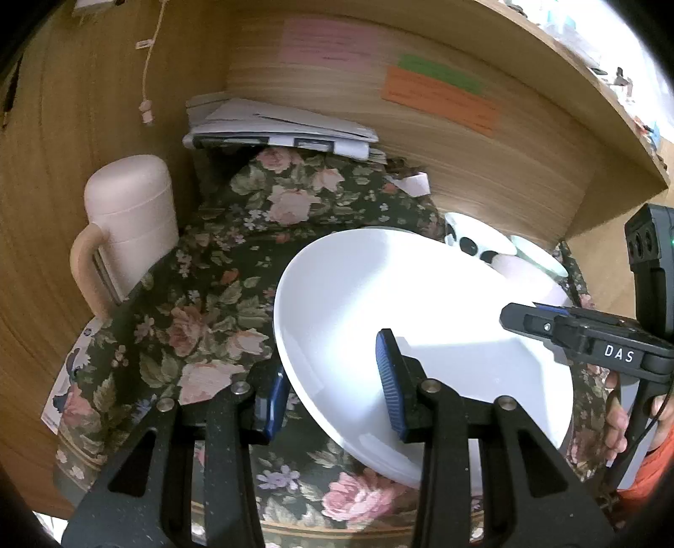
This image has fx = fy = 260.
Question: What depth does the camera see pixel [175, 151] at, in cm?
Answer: 24.9

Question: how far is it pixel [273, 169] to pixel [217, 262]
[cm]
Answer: 12.5

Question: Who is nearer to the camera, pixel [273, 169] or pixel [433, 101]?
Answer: pixel [273, 169]

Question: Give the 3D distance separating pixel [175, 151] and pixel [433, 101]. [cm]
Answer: 38.9

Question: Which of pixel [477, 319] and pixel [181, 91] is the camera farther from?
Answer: pixel [181, 91]

